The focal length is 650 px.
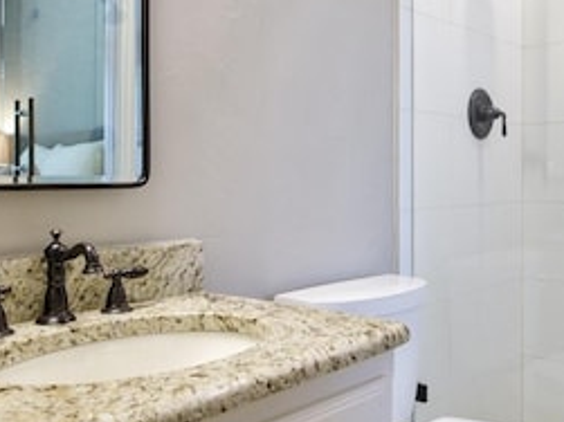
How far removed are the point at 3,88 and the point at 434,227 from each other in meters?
1.32

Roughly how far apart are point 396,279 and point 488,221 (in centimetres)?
61

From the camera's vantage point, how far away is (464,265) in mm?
2139

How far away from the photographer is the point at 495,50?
220 centimetres

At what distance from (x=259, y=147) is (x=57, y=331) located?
610 mm

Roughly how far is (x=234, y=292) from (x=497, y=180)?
1.15m

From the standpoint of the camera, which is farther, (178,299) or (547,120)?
(547,120)

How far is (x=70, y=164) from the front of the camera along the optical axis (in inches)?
48.9

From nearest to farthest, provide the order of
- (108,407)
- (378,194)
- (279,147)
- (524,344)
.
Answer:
(108,407) → (279,147) → (378,194) → (524,344)

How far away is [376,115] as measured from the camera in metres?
1.84

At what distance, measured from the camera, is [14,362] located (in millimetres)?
1045

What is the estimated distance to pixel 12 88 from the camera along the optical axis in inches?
46.4

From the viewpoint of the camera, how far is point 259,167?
153 cm

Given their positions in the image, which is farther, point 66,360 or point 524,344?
point 524,344

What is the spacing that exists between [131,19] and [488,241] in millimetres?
1438

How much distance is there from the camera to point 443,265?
6.79 ft

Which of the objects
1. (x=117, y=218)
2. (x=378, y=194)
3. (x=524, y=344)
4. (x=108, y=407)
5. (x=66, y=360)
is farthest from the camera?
(x=524, y=344)

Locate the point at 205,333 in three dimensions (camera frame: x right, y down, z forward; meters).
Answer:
(-0.13, 0.21, 1.19)

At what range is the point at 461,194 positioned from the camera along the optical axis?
212cm

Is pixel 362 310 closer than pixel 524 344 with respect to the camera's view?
Yes

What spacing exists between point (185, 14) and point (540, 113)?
1403 millimetres

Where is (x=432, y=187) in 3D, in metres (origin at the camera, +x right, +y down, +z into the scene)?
(0.49, -0.08, 2.03)

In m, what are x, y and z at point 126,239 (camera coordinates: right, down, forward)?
(-0.29, 0.05, 1.32)
